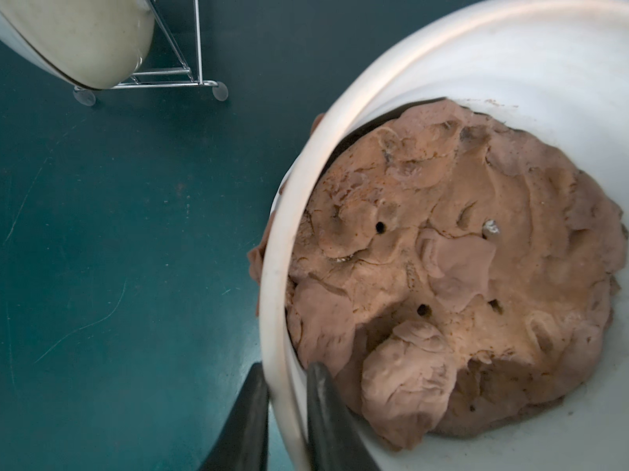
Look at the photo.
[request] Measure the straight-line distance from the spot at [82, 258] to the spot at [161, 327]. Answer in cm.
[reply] 9.4
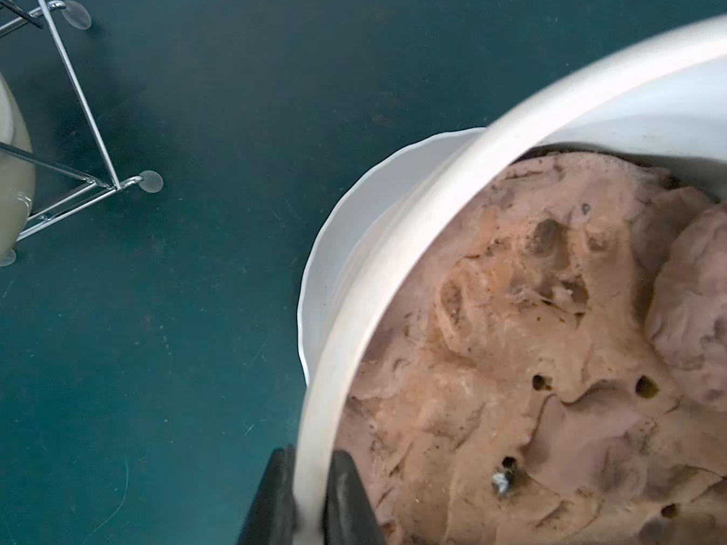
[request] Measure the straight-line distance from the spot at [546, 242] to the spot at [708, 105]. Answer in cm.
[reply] 4.7
